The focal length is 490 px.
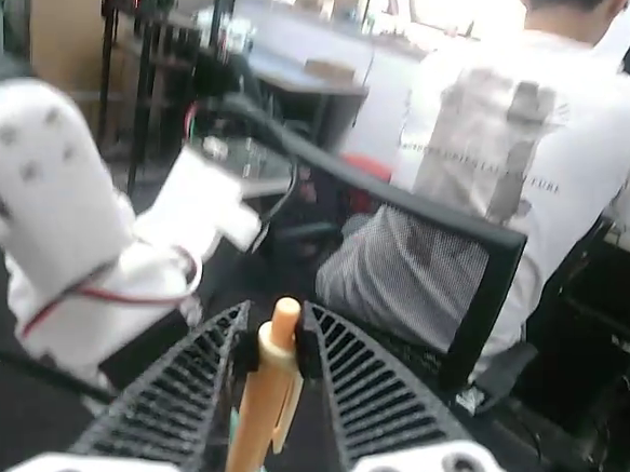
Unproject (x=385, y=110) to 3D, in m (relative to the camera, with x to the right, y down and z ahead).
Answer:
(0.311, -0.555, 2.174)

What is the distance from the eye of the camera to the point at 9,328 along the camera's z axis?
17.69 inches

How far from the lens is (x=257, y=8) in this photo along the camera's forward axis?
2.386 meters

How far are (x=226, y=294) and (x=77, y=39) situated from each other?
1.849m

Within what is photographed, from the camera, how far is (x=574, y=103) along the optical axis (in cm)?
56.4

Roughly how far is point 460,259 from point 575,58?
0.270 metres

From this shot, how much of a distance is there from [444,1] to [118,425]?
2.128 meters

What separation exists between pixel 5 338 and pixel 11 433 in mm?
108

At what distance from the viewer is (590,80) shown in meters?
0.564

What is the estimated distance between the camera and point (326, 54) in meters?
2.255

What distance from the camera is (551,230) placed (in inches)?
24.04

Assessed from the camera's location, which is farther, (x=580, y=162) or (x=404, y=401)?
(x=580, y=162)

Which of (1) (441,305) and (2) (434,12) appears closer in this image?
(1) (441,305)

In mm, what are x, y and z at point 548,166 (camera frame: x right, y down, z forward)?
(274, -81, 581)

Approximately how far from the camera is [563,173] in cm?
57.9

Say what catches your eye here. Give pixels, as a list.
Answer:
- pen (263, 414)

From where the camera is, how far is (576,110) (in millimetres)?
563

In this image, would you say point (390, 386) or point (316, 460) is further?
point (316, 460)
